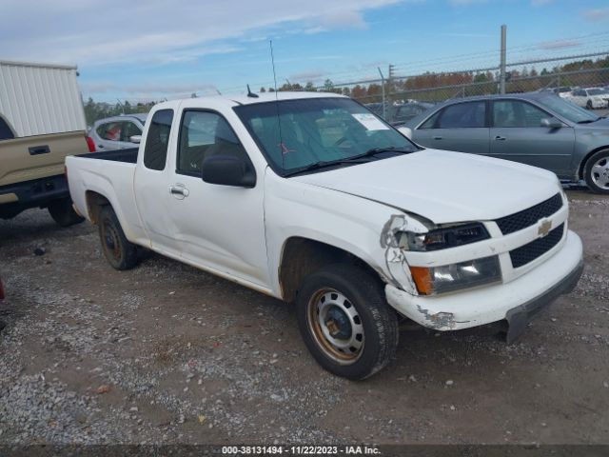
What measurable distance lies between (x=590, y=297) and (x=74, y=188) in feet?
18.3

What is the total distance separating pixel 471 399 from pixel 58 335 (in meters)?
3.35

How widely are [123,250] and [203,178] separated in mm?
2544

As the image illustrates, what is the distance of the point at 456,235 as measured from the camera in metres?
2.88

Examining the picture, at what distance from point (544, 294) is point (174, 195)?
2939 millimetres

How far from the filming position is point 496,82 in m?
12.6

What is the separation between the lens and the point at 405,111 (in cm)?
1496

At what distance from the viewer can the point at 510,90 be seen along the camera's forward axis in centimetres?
1382

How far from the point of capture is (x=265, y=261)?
12.3 ft

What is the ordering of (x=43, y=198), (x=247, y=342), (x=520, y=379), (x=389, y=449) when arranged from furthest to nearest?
(x=43, y=198) → (x=247, y=342) → (x=520, y=379) → (x=389, y=449)

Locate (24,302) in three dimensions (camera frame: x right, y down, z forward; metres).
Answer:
(-2.85, 0.75, 5.35)

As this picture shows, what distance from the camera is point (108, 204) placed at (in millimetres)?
5945

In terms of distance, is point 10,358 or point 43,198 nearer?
point 10,358

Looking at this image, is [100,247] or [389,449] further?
[100,247]

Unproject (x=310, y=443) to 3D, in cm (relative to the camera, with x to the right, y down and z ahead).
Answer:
(3, 120, 294)

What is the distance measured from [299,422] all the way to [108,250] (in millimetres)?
3922

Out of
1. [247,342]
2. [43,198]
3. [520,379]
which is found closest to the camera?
[520,379]

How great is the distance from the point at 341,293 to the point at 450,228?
791mm

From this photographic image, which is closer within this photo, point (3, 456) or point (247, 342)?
point (3, 456)

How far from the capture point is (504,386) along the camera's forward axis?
3.32m

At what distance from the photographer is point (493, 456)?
274 cm

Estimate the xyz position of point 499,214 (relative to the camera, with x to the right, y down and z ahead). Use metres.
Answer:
(1.09, -0.08, 2.95)

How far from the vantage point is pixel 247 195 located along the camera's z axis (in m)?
3.76
